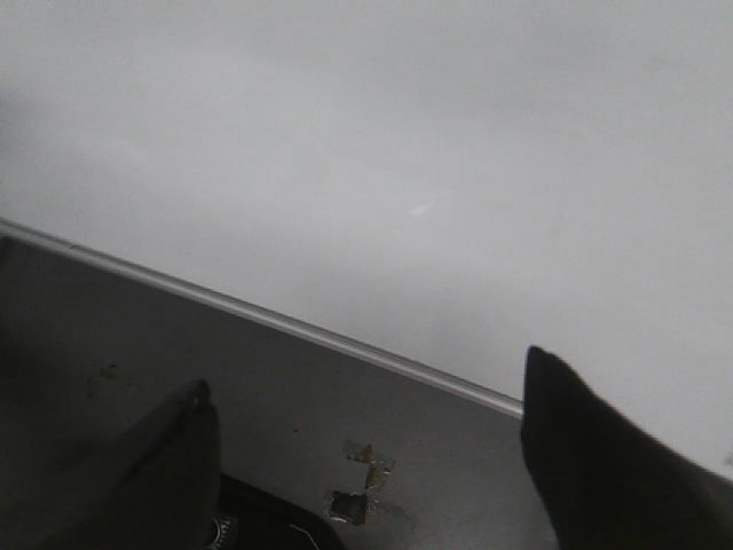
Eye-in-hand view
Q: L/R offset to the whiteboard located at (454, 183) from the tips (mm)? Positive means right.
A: 48
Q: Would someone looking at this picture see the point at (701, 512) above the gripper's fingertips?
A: no
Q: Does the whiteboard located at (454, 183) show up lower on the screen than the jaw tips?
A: no
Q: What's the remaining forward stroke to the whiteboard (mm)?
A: 221
